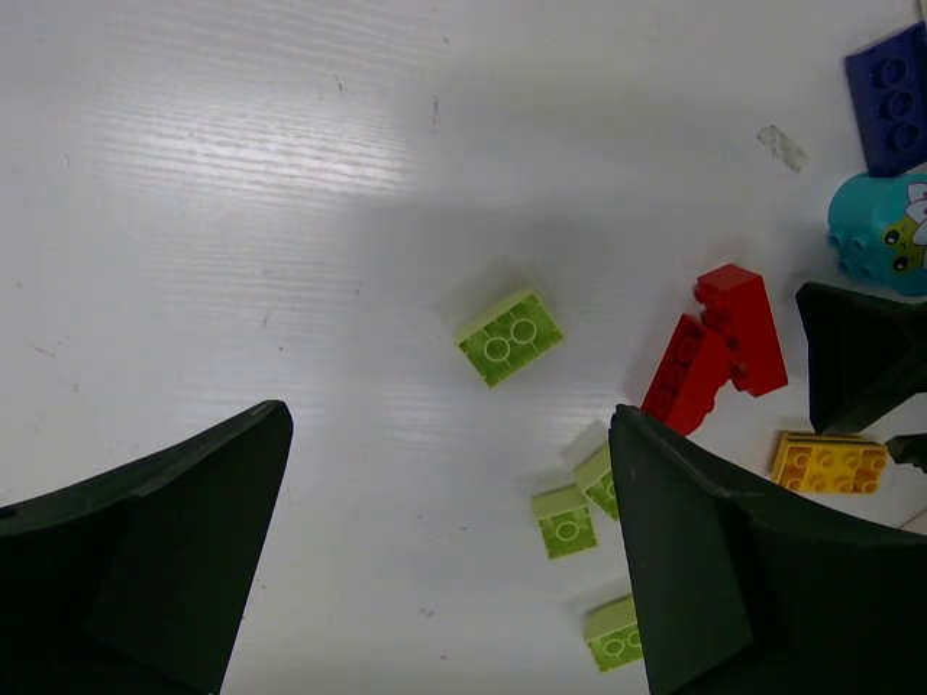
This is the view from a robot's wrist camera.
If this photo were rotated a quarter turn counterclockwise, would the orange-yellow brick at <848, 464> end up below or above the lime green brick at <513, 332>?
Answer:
above
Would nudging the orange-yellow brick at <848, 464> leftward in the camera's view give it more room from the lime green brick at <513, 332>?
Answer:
no
